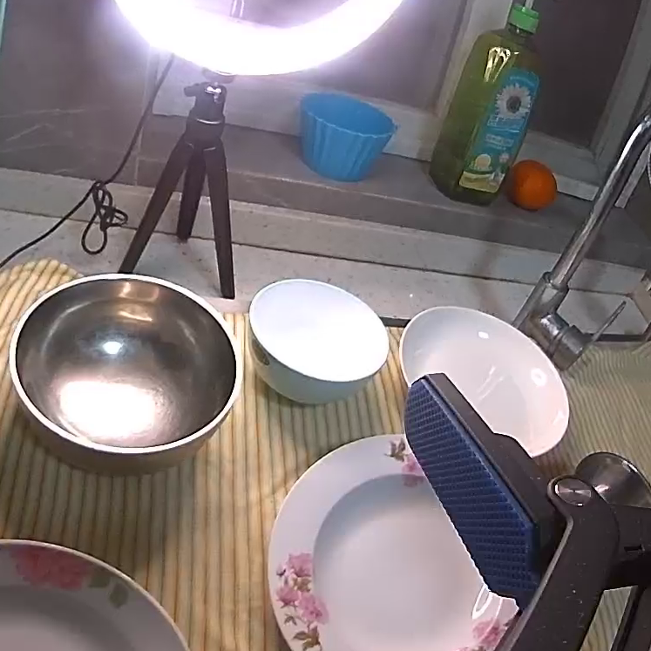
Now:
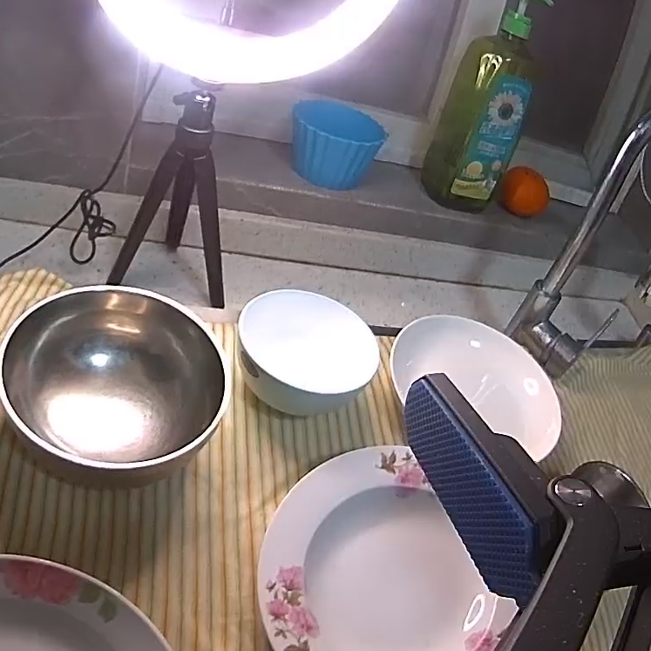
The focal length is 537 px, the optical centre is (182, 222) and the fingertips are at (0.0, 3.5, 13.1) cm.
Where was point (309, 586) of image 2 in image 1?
[318, 573]
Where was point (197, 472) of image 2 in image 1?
[208, 459]
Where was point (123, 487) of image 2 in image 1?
[134, 473]
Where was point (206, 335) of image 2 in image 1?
[218, 324]
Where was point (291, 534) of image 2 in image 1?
[300, 522]
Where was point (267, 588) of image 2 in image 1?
[277, 575]
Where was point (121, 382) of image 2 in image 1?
[133, 369]
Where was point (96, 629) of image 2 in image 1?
[106, 615]
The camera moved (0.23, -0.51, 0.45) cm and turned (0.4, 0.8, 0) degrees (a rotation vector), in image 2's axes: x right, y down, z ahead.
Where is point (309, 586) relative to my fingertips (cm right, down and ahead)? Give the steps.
Same point in image 1: (318, 573)
Lens distortion: too large to triangulate
Estimated depth ≈ 26.4 cm
Right of the camera ≈ 7.7 cm
Down from the camera ≈ 22.0 cm
From the fingertips = (right, down, depth) - fingertips = (7.7, 22.0, 26.4) - (0.0, 3.5, 13.1) = (7.7, 18.5, 13.3) cm
Between the fingers? no
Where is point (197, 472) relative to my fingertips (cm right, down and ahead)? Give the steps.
Same point in image 1: (208, 459)
Lens distortion: too large to triangulate
Estimated depth ≈ 33.8 cm
Right of the camera ≈ 1.0 cm
Down from the camera ≈ 17.1 cm
From the fingertips = (right, down, depth) - fingertips = (1.0, 17.1, 33.8) - (0.0, 3.5, 13.1) = (1.0, 13.6, 20.7) cm
Between the fingers? no
